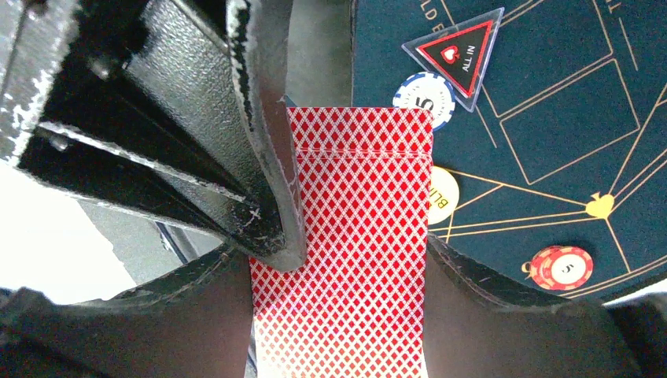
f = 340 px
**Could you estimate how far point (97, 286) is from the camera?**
33.5 centimeters

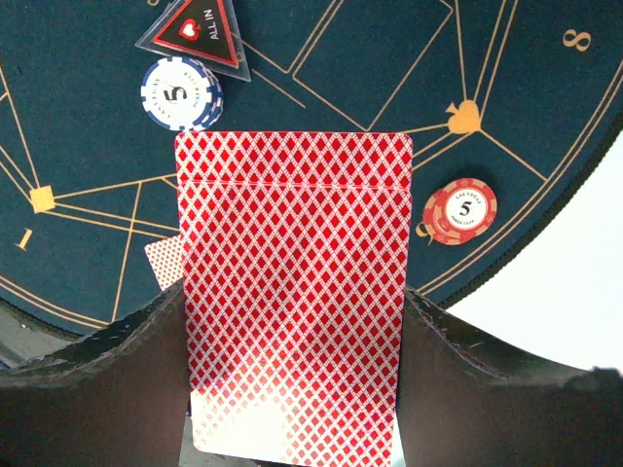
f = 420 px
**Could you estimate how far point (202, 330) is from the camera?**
12.0 centimeters

